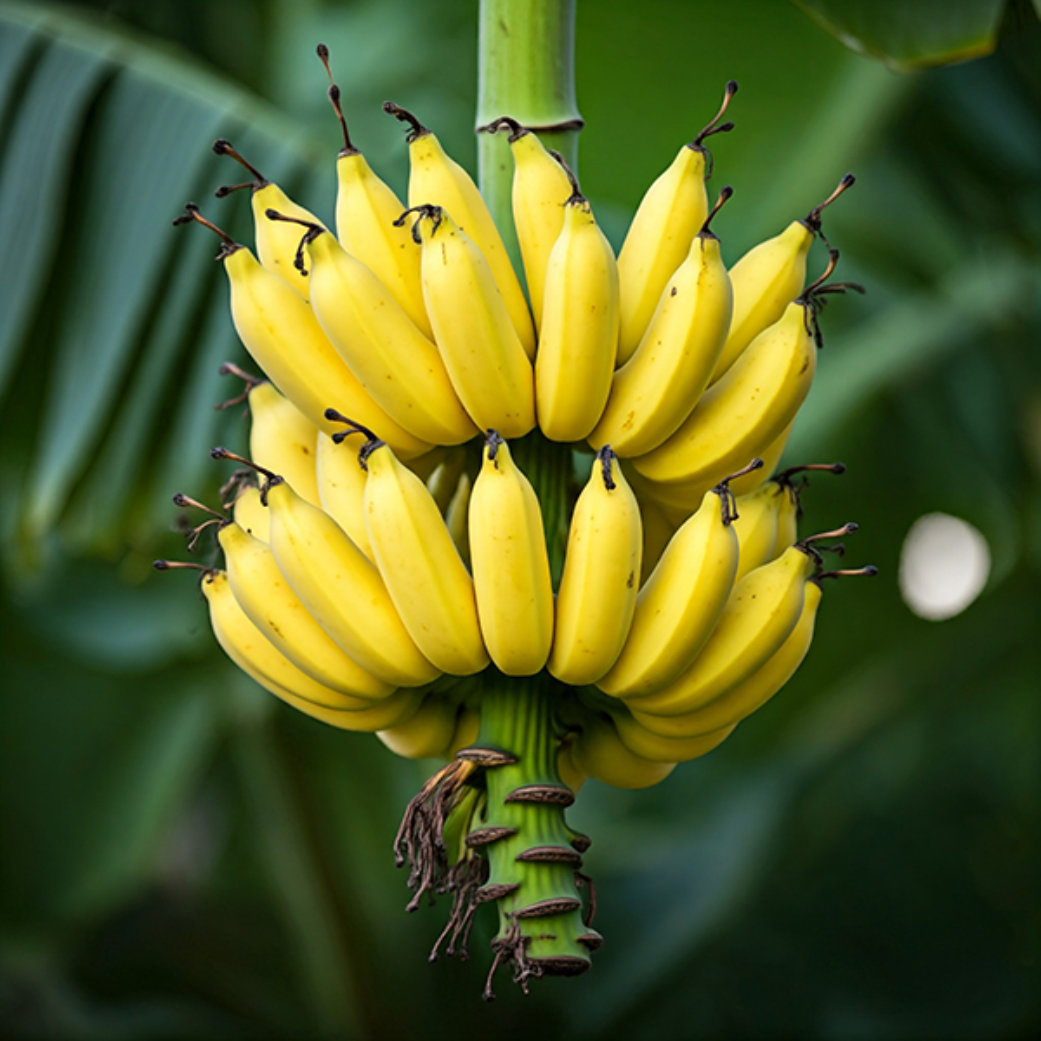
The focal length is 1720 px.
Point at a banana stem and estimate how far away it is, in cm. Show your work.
Position in the image: (530, 837)
Edges: (512, 680), (543, 972)
Span in the image = sqrt((543 - 512)^2 + (972 - 680)^2) = 294 px
Real span ≈ 14.1 cm
Distance = focal length * real span / span in the image = 1720 * 14.1 / 294 = 82.5 cm
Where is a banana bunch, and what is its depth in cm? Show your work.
Position in the image: (519, 477)
Edges: (491, 124), (561, 970)
Span in the image = sqrt((561 - 491)^2 + (970 - 124)^2) = 849 px
Real span ≈ 42.7 cm
Distance = focal length * real span / span in the image = 1720 * 42.7 / 849 = 86.5 cm
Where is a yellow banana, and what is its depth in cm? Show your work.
Position in the image: (375, 221)
Edges: (320, 44), (424, 335)
Span in the image = sqrt((424 - 320)^2 + (335 - 44)^2) = 309 px
Real span ≈ 15.5 cm
Distance = focal length * real span / span in the image = 1720 * 15.5 / 309 = 86.3 cm
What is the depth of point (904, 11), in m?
1.007
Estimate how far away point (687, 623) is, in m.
0.843
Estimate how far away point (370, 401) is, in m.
0.882
